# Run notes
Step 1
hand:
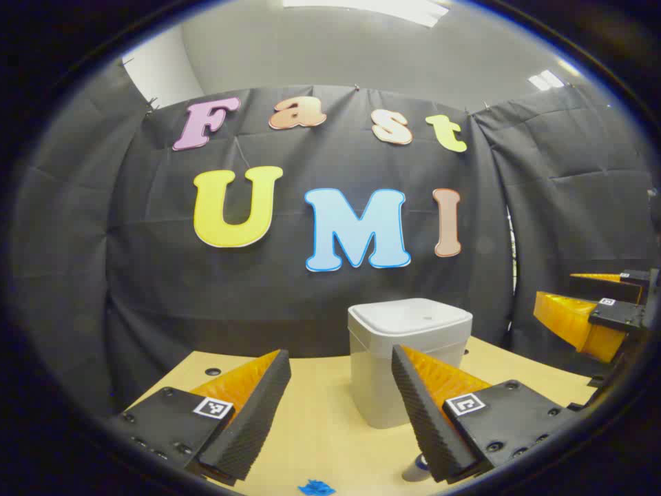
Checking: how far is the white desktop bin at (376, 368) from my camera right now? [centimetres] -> approx. 32.9 centimeters
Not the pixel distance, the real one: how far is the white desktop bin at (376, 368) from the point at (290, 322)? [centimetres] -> approx. 54.0 centimeters
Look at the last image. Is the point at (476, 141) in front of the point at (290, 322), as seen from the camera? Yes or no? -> no
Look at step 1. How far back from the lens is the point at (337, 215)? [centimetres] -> approx. 84.3 centimeters
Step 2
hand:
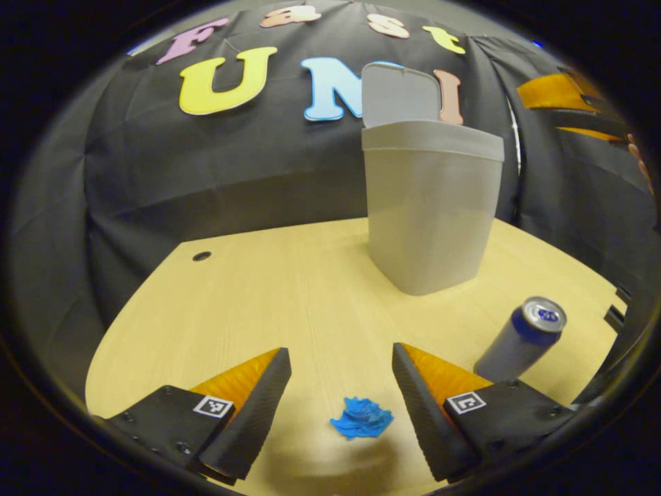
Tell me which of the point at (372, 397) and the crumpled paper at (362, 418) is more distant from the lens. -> the point at (372, 397)
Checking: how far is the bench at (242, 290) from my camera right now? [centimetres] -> approx. 41.6 centimeters
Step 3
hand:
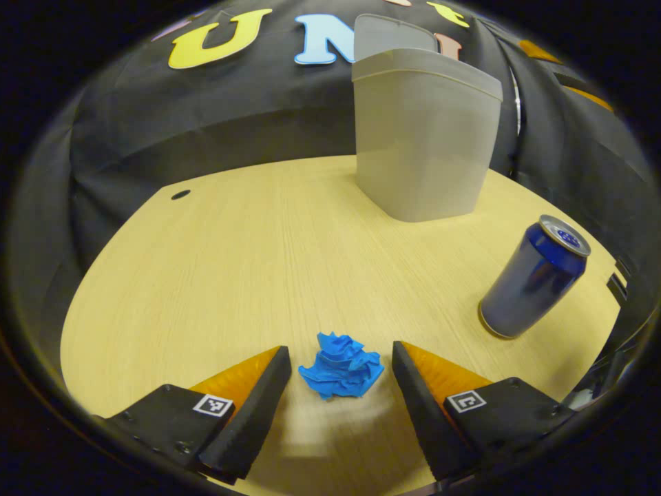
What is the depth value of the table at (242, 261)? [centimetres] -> approx. 27.1 centimeters
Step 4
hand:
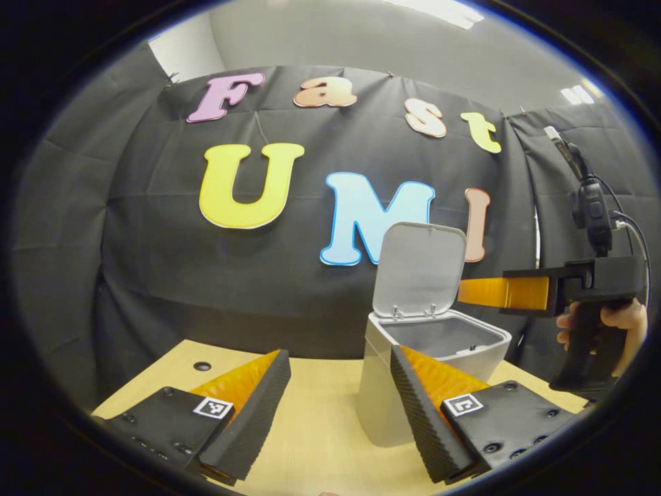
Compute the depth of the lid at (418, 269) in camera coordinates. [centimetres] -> approx. 44.8 centimeters
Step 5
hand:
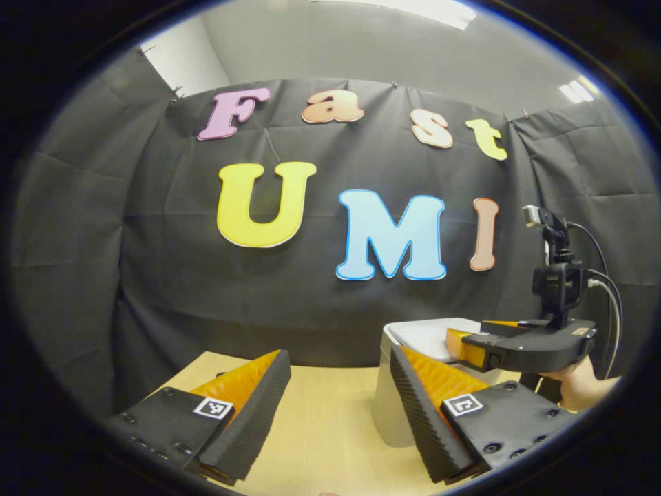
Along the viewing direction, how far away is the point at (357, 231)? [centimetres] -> approx. 75.8 centimeters
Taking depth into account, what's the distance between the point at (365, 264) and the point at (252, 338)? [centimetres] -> approx. 53.3 centimeters
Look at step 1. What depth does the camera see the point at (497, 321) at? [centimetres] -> approx. 92.0 centimeters
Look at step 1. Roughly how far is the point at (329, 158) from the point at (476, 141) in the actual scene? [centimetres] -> approx. 92.3 centimeters
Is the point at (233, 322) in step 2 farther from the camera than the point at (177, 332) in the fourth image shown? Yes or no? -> no
